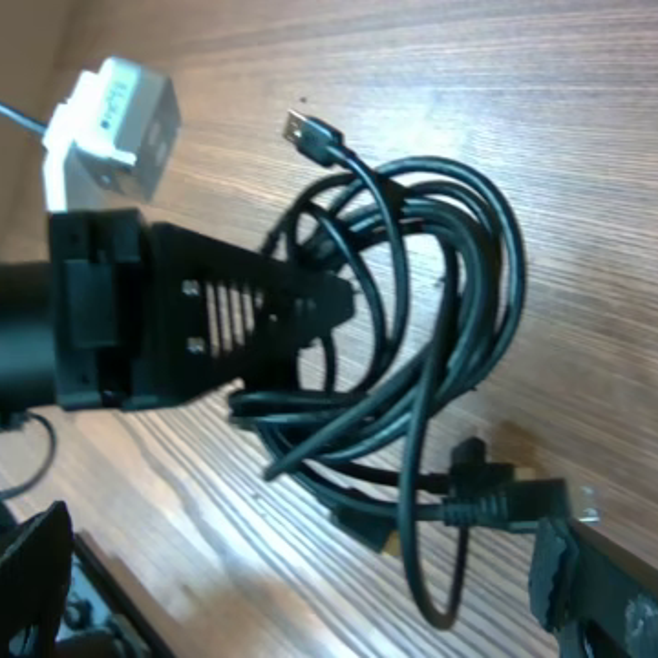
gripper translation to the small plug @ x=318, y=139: right by 0.2 cm; up by 4.3 cm; forward by 16.1 cm
